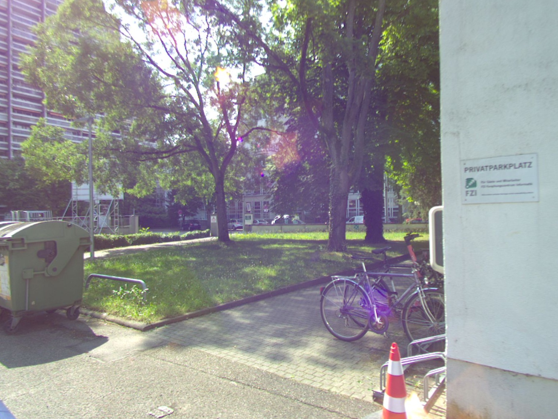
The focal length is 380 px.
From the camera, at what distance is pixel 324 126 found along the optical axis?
58.2ft

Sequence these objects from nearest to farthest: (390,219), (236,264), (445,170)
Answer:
(236,264), (390,219), (445,170)

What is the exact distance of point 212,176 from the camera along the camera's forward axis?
21.2 meters

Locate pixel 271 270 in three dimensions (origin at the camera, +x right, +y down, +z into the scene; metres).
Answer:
(-0.18, 1.43, 9.05)

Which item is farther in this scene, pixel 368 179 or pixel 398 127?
pixel 398 127

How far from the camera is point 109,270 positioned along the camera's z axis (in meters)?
4.77

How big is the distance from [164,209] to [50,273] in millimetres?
61294

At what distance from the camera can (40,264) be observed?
4201mm

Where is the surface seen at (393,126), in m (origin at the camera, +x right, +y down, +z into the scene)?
(4.54, -3.21, 14.92)

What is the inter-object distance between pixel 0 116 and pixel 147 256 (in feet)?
258

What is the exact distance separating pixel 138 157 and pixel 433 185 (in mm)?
17418

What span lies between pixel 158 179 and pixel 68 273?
18.4 metres

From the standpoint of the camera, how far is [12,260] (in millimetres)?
4692

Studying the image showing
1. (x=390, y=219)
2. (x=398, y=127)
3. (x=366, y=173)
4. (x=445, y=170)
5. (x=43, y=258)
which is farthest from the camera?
(x=445, y=170)

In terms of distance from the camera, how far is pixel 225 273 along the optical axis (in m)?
9.18

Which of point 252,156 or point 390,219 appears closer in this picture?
point 390,219

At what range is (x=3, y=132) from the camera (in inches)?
2904

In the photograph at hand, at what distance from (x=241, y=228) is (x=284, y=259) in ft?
21.4

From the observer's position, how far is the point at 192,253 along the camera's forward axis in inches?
591

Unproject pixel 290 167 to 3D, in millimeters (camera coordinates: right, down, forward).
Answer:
(650, -2205, 20304)

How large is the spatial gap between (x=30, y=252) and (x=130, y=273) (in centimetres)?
574

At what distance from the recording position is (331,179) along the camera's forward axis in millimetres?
17998
